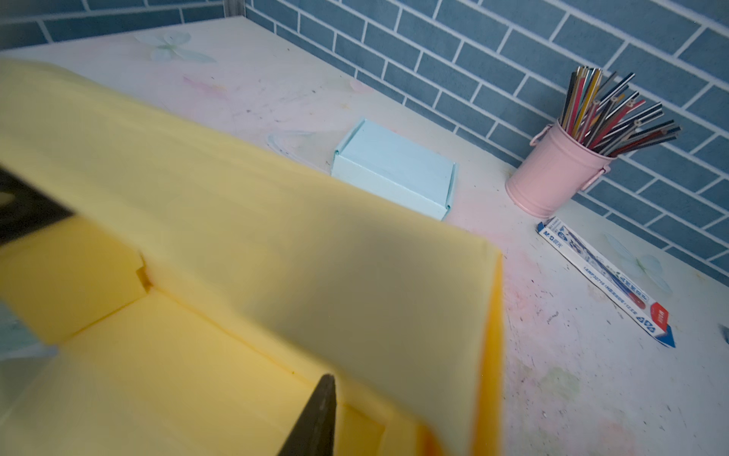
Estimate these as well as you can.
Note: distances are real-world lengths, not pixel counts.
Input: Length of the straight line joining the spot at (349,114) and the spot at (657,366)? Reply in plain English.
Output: I get 54.6cm.
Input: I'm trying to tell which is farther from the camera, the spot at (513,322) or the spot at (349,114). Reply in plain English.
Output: The spot at (349,114) is deeper.
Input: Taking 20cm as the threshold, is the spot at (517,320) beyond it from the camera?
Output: Yes.
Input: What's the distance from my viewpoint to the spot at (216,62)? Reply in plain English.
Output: 43.5cm from the camera.
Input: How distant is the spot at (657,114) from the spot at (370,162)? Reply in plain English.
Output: I get 39.7cm.
